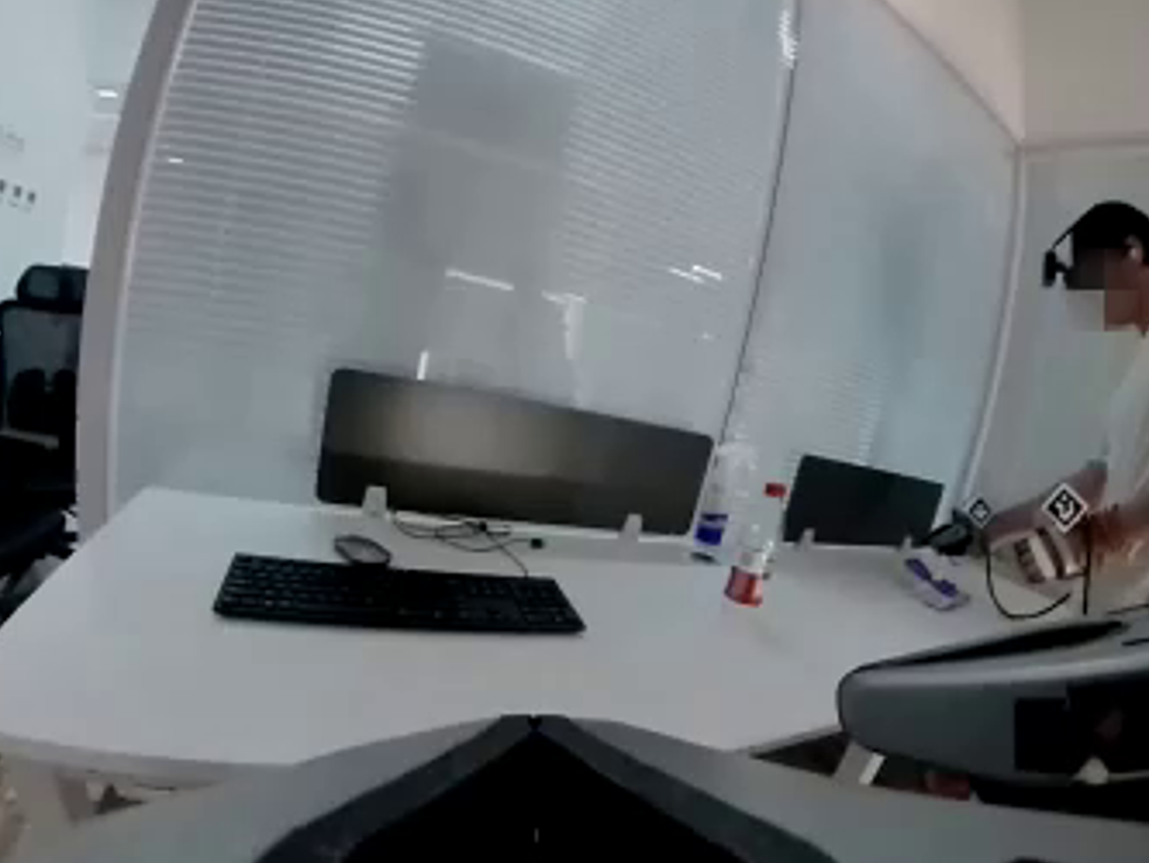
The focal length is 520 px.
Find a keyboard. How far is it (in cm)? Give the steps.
Pixel: (395, 598)
Opposite edges: (223, 585), (574, 612)
Apparent size = √((574 - 223)² + (612 - 585)²) = 352 px
Physical size ≈ 43.5 cm
Distance from the camera = focal length · physical size / apparent size = 520 · 43.5 / 352 = 64.3 cm
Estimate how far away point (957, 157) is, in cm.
126.8
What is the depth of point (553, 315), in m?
0.967
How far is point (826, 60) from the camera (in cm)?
102.9
